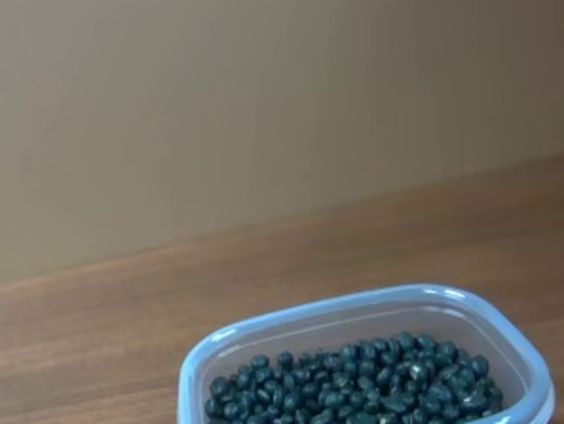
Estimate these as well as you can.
How far away from the viewer does point column 257, row 18 sit in cm? Reply in plain English.
Answer:
From the lens, point column 257, row 18 is about 56 cm away.
distance from camera to point column 232, row 172 in cm? Reply in plain English.
Answer:
From where the picture was taken, point column 232, row 172 is about 61 cm away.
Which one's nearer, point column 390, row 6 or point column 420, row 362? Reply in plain English.
Answer:
Point column 390, row 6 and point column 420, row 362 differ in depth, and the closer of them is point column 420, row 362.
For this image, determine the depth of point column 86, row 289. Use cm. Reply in plain English.
Answer:
Relative to the camera, point column 86, row 289 sits at a depth of 57 cm.
Which is the closer of the two, point column 449, row 175 or point column 14, row 170? Reply in plain English.
Answer:
Of point column 14, row 170 and point column 449, row 175, the one nearer the lens is point column 14, row 170.
Estimate, in the real 3D scene, the distance from point column 420, row 362 to point column 257, row 18. Use cm. Reply in plain English.
Answer:
The real-world distance between point column 420, row 362 and point column 257, row 18 is approximately 35 cm.
